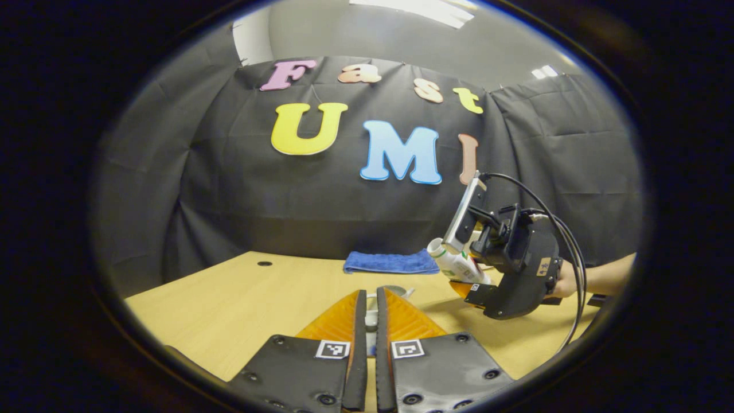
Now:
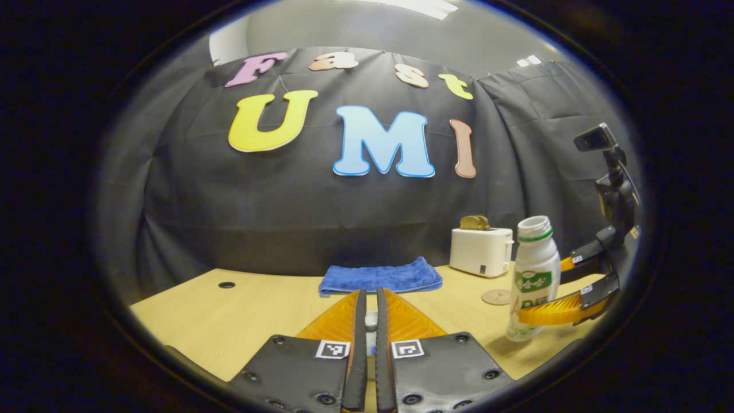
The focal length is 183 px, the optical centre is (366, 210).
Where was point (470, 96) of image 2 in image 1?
[480, 110]
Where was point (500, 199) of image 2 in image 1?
[498, 205]
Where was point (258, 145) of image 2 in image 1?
[299, 150]
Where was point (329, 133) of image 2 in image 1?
[357, 143]
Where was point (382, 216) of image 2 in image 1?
[396, 213]
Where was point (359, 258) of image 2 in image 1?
[375, 246]
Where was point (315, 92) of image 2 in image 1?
[345, 105]
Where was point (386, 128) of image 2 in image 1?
[404, 142]
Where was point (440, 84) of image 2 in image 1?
[453, 98]
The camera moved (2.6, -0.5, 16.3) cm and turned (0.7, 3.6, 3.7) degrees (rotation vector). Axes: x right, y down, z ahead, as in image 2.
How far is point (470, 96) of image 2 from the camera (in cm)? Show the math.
In image 1: (480, 110)
Lens distortion: too large to triangulate
Depth by eye: about 80.1 cm
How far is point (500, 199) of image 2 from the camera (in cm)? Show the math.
In image 1: (498, 205)
Lens distortion: too large to triangulate
Depth by eye: about 77.0 cm
